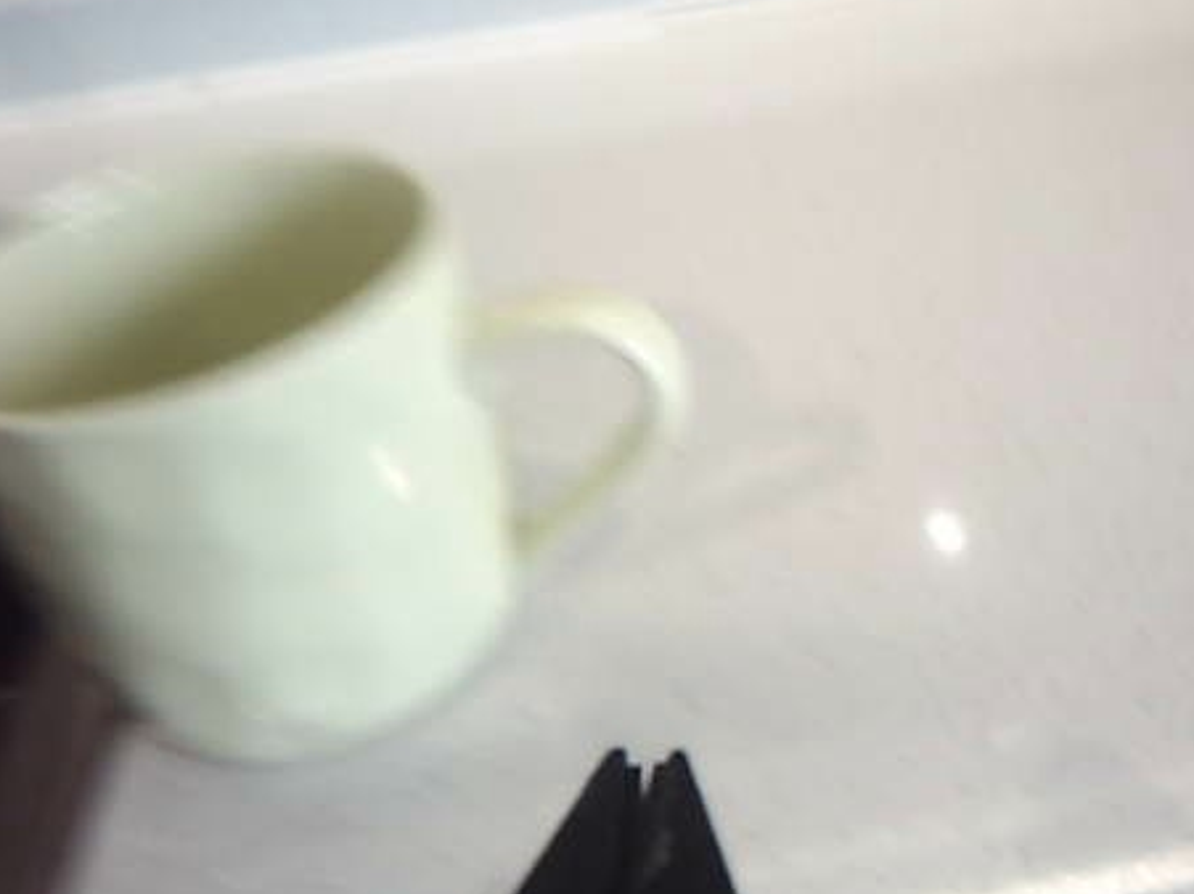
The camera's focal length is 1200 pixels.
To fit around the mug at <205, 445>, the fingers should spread 3.4 inches.
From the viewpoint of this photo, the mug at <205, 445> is 7.4 inches away.
